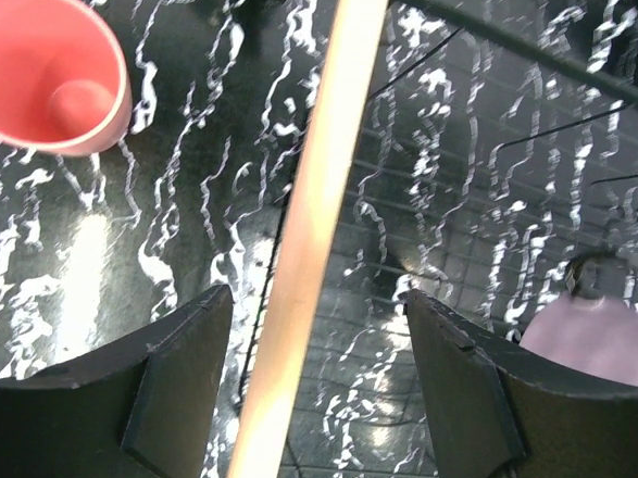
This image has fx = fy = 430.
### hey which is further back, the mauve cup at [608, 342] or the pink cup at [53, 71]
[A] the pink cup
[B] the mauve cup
[A] the pink cup

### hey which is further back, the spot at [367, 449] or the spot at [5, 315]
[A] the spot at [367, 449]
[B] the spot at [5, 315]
[A] the spot at [367, 449]

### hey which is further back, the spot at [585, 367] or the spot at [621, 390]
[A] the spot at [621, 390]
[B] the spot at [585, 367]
[B] the spot at [585, 367]

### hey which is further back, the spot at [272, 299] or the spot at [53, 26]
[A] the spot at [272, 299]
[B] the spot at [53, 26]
[B] the spot at [53, 26]

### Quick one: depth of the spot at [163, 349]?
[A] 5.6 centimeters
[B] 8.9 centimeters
[B] 8.9 centimeters

